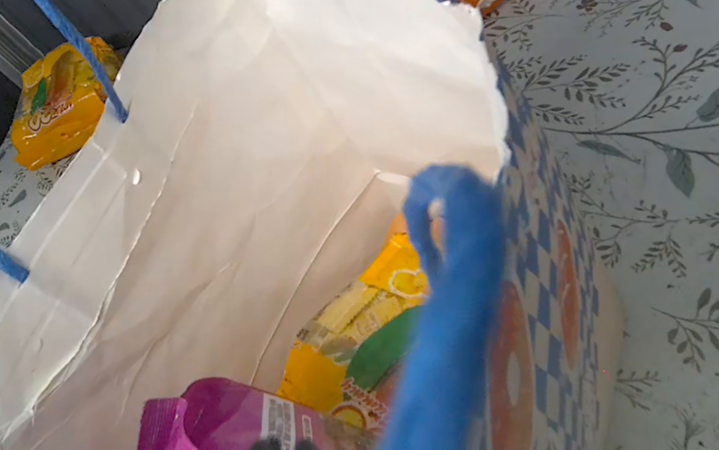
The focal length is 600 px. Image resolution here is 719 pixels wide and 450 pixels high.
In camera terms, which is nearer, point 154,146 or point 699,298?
point 154,146

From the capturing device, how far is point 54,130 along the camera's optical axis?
685mm

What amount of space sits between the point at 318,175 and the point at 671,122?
25.7 centimetres

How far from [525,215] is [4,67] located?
942 mm

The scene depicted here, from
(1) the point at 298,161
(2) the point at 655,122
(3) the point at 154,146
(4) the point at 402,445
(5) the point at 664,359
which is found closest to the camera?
(4) the point at 402,445

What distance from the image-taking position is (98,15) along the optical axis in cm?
80.2

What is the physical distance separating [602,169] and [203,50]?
0.996ft

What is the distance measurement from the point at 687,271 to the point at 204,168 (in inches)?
11.76

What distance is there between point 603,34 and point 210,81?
0.354m

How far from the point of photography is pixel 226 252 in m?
0.335

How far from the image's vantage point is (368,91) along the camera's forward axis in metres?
0.311

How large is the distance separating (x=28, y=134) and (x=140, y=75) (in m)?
0.525

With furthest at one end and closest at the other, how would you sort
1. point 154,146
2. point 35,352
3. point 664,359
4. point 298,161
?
point 664,359 → point 298,161 → point 154,146 → point 35,352

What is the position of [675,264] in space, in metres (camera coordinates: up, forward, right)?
(-0.019, 0.404, 0.191)

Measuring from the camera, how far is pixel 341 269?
0.420 metres

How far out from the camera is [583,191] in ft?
1.467

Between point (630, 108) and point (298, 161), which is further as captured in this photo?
point (630, 108)

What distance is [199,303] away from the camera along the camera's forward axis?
0.324 meters

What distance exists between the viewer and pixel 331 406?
12.53 inches

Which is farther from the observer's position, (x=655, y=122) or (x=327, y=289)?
(x=655, y=122)

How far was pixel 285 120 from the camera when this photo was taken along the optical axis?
12.97 inches

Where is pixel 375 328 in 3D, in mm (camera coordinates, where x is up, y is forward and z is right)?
(-50, 334, 6)

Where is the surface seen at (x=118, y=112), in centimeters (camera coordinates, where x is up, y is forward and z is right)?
(5.0, 26.4, -11.4)
